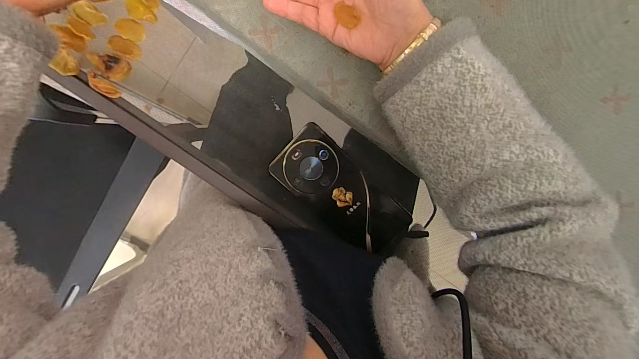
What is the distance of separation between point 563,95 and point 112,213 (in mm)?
621

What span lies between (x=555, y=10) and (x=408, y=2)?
191mm

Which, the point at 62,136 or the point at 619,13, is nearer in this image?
the point at 619,13

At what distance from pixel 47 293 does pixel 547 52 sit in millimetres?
528

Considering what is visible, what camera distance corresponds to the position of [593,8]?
0.953 ft

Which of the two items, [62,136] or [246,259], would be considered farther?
[62,136]

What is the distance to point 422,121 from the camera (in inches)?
10.14

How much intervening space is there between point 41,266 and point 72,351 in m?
0.644

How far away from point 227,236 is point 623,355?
1.024 feet

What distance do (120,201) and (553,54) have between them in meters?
0.603

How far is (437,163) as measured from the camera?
10.49 inches

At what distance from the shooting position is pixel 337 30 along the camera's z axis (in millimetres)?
266

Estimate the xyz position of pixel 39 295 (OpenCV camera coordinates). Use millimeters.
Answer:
(-227, 94, 227)

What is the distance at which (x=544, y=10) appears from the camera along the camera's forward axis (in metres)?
0.293

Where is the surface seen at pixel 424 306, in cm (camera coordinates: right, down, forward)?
(9.2, 11.2, 24.7)

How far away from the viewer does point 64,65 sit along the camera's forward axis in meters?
0.295

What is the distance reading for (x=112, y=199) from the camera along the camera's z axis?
43.5cm

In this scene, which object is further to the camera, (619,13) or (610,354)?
(619,13)

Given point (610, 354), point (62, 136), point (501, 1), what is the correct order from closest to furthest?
point (610, 354) → point (501, 1) → point (62, 136)

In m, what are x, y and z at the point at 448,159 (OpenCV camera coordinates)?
(0.118, -0.018, 0.257)

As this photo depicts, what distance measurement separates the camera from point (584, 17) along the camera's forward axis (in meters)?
0.292

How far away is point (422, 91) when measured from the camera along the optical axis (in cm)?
24.8

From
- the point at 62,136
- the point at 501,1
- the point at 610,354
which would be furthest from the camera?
the point at 62,136
